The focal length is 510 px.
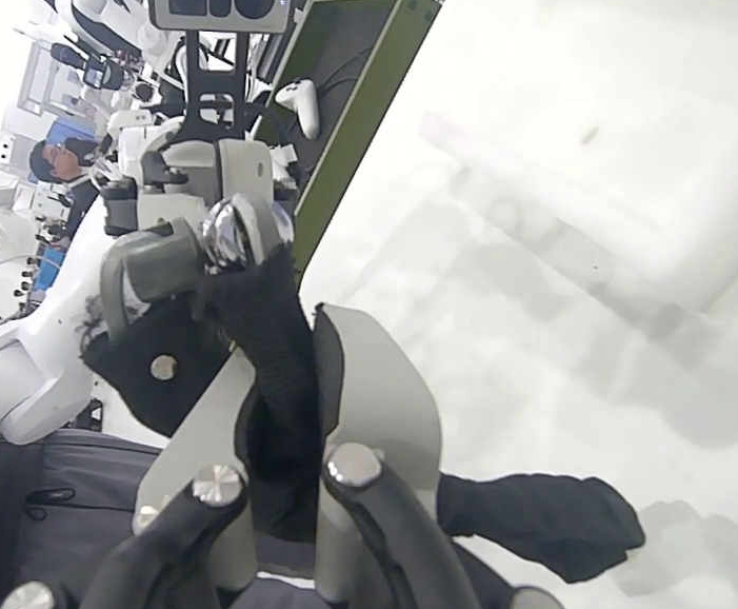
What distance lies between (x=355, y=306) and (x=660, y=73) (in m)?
0.303

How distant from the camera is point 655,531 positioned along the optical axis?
0.262 meters

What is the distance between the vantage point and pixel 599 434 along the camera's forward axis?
299mm

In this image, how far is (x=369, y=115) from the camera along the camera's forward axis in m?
0.683

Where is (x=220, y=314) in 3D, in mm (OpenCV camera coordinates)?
(-31, 2, 106)

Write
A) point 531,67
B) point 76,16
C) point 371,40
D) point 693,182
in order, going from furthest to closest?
point 76,16 > point 371,40 > point 531,67 > point 693,182

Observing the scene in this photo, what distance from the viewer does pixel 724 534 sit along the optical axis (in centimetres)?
24.1

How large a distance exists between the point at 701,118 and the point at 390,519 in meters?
0.307

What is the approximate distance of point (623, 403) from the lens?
0.968 ft

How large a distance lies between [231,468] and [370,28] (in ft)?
2.677

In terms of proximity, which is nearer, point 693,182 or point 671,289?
point 671,289

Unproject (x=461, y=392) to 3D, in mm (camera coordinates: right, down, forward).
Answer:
(69, 66, 385)

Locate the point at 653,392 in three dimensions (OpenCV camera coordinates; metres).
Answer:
(0.150, 0.047, 0.286)

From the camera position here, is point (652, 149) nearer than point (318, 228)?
Yes

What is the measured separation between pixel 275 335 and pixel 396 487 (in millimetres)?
44

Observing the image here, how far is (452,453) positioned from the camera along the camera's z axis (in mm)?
373

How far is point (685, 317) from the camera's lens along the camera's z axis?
286mm

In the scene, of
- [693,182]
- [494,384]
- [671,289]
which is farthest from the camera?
[494,384]

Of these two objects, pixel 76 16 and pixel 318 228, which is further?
pixel 76 16

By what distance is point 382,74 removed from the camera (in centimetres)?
67.0

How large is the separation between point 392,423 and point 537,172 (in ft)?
0.911

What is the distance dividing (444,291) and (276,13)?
9.81 inches

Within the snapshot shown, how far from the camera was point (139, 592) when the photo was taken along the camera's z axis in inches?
2.45
